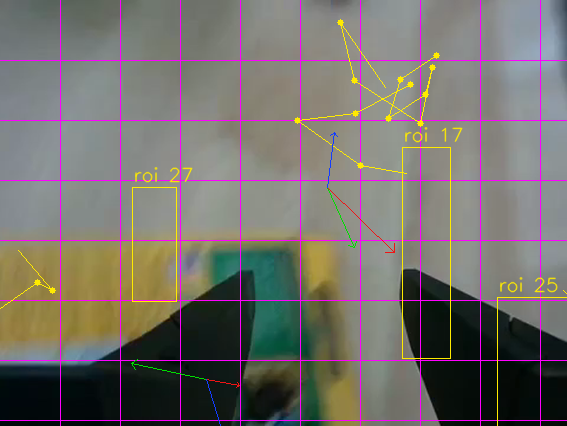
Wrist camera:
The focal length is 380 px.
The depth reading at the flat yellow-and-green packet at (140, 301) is 111 millimeters.
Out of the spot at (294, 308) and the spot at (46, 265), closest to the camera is the spot at (46, 265).
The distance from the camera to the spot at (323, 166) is 167 millimeters.
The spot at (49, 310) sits 102 millimeters from the camera.
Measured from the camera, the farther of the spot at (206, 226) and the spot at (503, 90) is the spot at (503, 90).
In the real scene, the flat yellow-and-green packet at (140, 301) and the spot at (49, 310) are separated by 23 millimeters, point to point.
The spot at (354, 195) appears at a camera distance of 168 millimeters.
